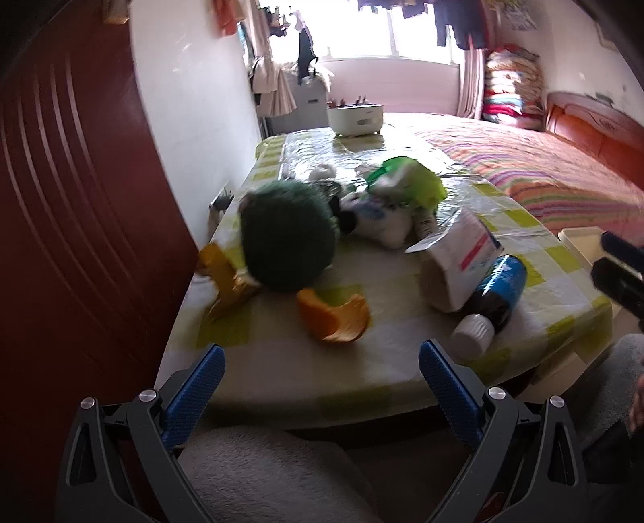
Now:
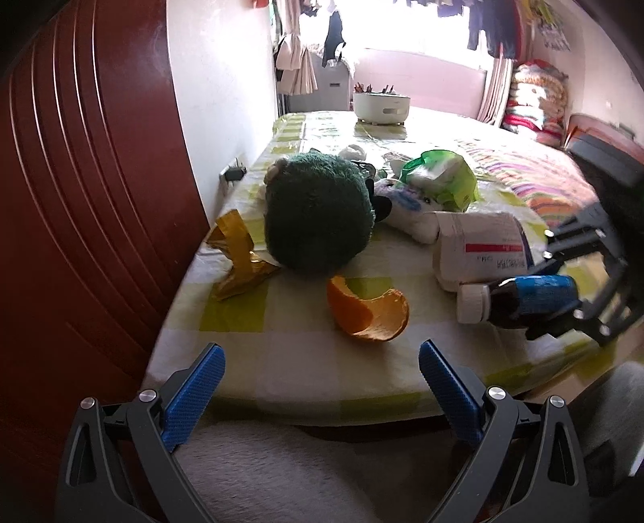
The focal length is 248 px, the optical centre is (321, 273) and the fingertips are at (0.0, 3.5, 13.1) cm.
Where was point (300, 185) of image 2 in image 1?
[265, 213]
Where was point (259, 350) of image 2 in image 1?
[245, 360]
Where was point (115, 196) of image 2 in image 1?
[112, 237]
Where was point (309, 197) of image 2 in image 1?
[274, 223]
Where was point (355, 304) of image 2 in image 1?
[321, 312]
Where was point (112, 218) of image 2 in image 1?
[111, 257]
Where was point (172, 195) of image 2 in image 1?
[163, 232]
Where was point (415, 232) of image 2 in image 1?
[383, 239]
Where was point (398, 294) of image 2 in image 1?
[359, 298]
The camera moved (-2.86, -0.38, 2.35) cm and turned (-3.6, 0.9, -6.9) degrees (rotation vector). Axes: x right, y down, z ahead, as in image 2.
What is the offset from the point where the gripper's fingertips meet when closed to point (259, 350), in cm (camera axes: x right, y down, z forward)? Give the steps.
Same point in image 1: (245, 360)
Lens distortion: too large to triangulate
Estimated depth ≈ 17.2 cm
Right of the camera ≈ -4.6 cm
Down from the camera ≈ 5.7 cm
Offset = (right, down, depth) - fingertips = (-4.6, 5.7, 17.2) - (0.0, 3.5, 13.1) = (-4.6, 2.2, 4.1) cm
Between the fingers? no
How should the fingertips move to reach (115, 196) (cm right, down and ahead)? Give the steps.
Same point in image 1: (112, 237)
Lens distortion: too large to triangulate
Estimated depth ≈ 16.2 cm
Right of the camera ≈ -19.3 cm
Down from the camera ≈ -7.2 cm
Offset = (right, down, depth) - fingertips = (-19.3, -7.2, 16.2) - (0.0, 3.5, 13.1) = (-19.3, -10.7, 3.1) cm
Between the fingers? no
